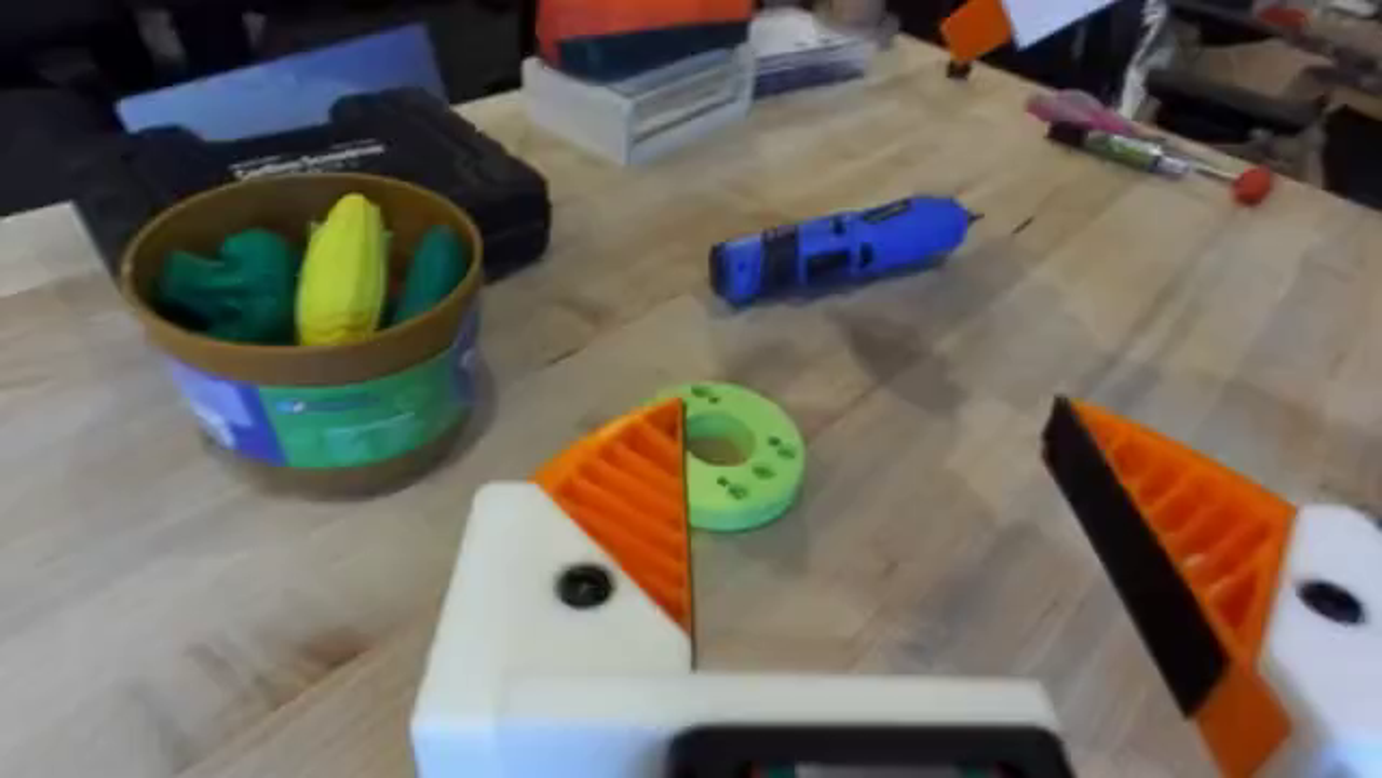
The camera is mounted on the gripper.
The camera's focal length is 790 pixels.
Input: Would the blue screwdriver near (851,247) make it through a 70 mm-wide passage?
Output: Yes
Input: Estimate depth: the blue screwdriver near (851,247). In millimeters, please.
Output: 511 mm
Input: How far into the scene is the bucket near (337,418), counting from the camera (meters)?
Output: 0.312 m
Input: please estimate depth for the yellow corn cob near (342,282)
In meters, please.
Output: 0.326 m
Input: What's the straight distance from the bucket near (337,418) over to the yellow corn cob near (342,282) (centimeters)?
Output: 5.8 cm
